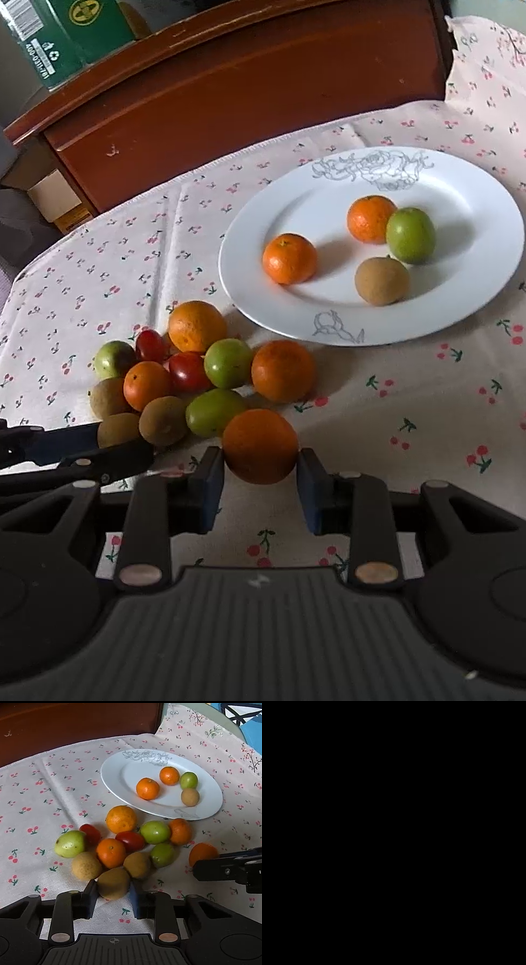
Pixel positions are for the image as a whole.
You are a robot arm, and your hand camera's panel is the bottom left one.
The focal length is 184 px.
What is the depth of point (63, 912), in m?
0.079
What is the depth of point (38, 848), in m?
0.196
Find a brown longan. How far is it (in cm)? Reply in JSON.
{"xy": [113, 883], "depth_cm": 15.0}
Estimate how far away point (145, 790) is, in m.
0.237
